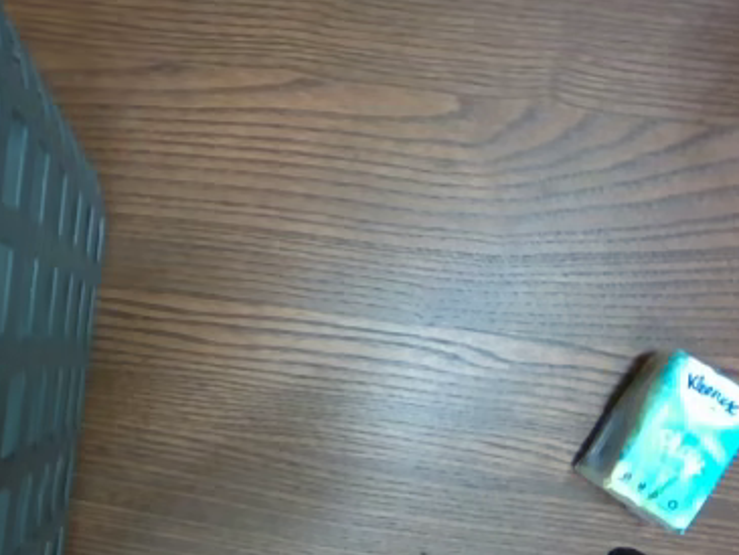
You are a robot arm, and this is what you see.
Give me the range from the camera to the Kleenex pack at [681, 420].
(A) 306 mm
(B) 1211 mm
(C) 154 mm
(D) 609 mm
(A)
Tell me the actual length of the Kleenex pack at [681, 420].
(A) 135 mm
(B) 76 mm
(B)
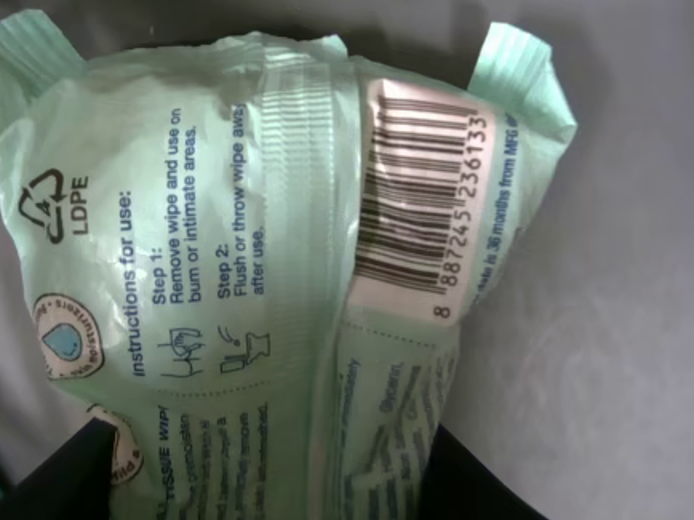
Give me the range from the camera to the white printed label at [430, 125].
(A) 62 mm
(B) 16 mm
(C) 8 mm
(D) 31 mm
(A)
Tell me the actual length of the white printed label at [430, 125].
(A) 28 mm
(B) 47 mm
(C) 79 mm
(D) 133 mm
(A)
